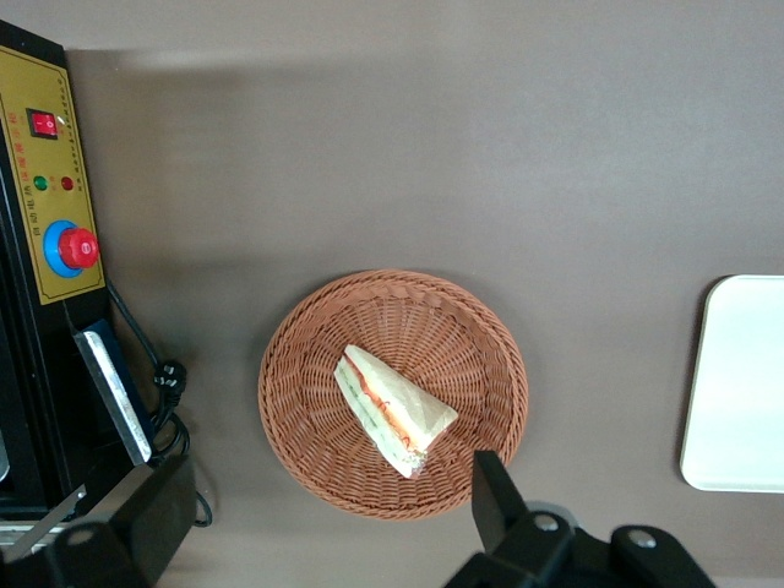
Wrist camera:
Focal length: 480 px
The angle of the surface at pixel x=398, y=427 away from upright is 44°.
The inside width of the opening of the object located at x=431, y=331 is 0.27 meters.
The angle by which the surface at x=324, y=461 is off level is 55°.
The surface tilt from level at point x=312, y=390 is 3°.
